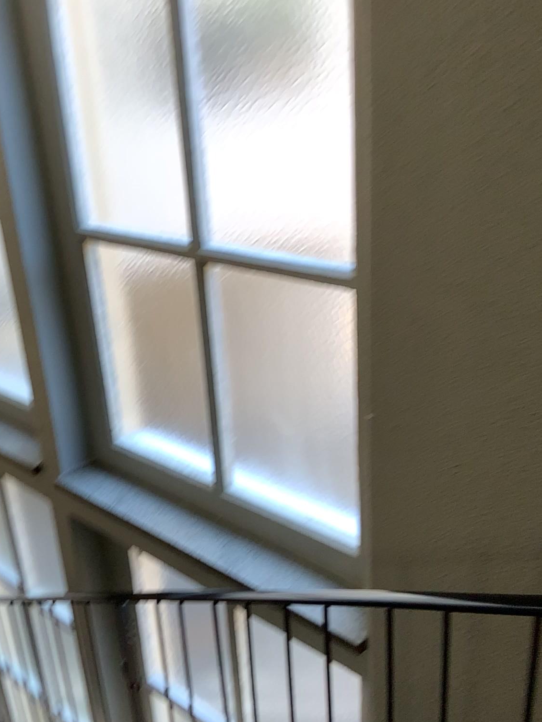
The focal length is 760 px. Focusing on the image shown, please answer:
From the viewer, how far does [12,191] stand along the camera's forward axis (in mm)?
2775

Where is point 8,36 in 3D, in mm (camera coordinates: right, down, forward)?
(-902, -1116, 2646)

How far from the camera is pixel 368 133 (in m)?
1.62

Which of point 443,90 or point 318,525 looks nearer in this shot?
point 443,90

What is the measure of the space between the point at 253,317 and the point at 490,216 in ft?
3.43

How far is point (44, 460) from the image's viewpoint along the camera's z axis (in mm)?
3350

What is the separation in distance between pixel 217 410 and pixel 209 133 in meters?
0.91

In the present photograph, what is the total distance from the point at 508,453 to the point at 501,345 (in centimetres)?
23

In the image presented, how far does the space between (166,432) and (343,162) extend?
169 centimetres

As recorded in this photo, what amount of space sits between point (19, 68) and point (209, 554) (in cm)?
179

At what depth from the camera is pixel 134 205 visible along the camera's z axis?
8.87 ft

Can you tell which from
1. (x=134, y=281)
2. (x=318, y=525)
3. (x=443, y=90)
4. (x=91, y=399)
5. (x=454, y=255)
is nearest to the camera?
(x=443, y=90)

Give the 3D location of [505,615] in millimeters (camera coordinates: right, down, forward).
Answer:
(526, 573, 1704)

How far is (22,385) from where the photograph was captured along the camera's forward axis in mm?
3559

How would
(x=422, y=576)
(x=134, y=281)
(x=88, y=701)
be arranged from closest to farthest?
(x=422, y=576)
(x=134, y=281)
(x=88, y=701)

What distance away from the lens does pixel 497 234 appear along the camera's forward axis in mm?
1443

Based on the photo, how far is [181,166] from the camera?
7.84 feet

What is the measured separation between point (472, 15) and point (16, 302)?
2101 mm

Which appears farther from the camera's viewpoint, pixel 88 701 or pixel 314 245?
pixel 88 701

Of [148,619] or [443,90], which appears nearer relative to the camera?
[443,90]

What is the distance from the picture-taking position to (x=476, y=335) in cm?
154

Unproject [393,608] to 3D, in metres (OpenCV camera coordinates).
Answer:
(0.31, 0.62, 1.91)

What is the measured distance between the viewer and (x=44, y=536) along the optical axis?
4095 millimetres
